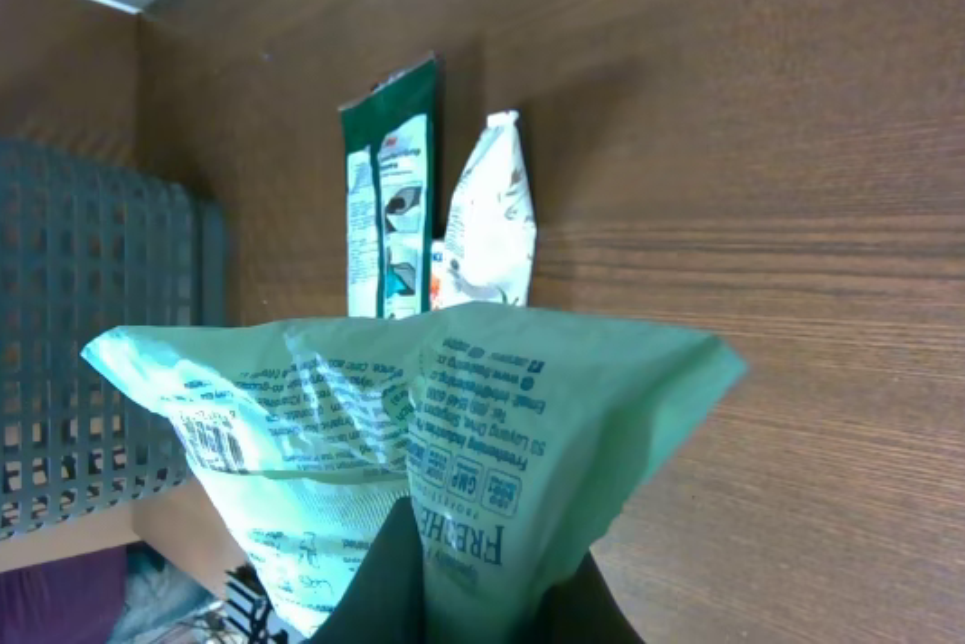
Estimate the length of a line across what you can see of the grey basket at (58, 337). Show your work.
Actual size ≈ 35.5 cm
Opposite edges: (74, 156), (74, 516)
Size in the image = 516 - 156 = 360 px
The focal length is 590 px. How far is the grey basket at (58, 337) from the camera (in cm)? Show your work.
Distance = focal length * actual size / size in the image = 590 * 35.5 / 360 = 58.2 cm
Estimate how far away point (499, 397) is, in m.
0.07
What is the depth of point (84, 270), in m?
0.58
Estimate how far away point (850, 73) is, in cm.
27.7
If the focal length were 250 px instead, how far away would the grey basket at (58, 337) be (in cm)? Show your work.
Distance = focal length * actual size / size in the image = 250 * 35.5 / 360 = 24.7 cm
